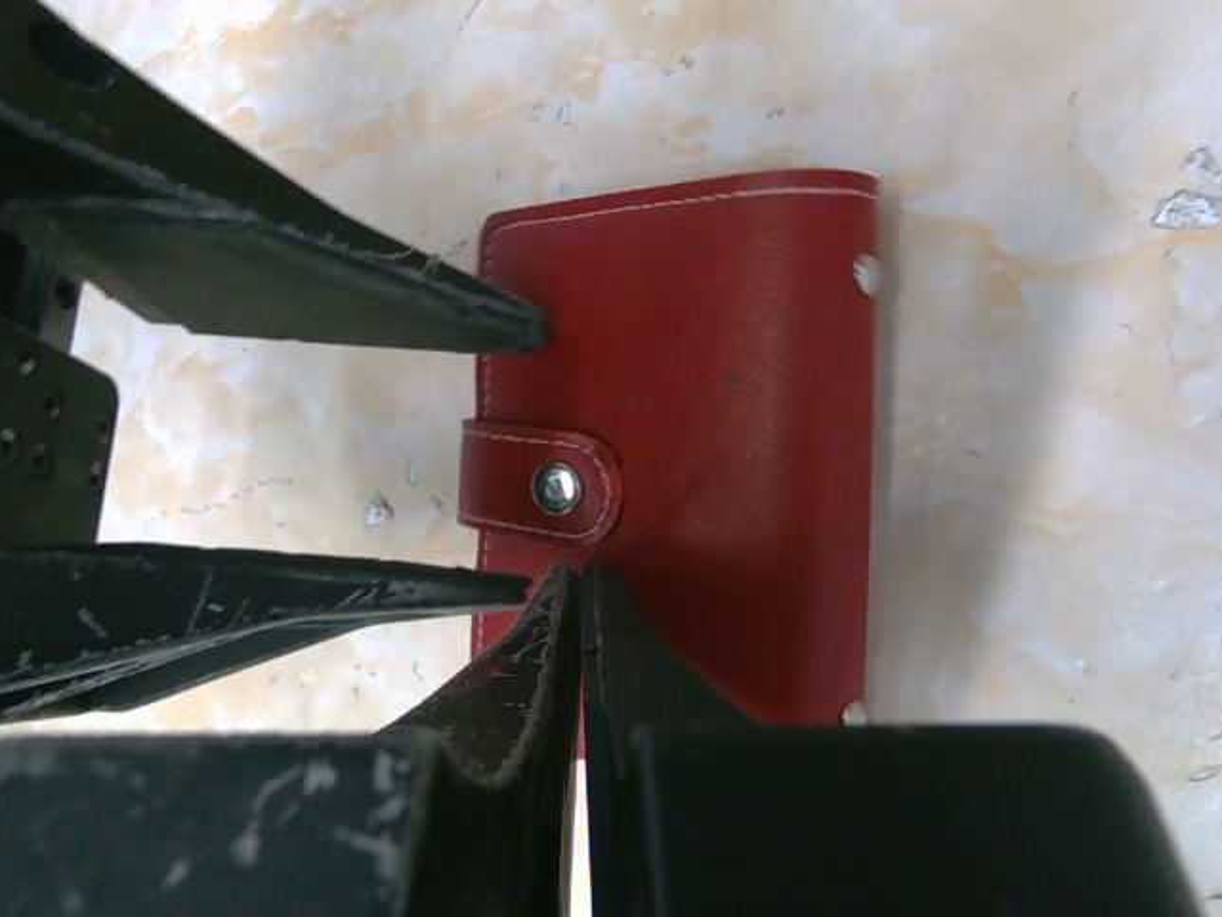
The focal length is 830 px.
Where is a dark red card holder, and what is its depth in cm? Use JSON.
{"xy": [690, 396], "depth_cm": 13.8}
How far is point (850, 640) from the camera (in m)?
0.134
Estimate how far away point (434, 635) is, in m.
0.194
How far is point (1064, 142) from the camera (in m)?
0.128
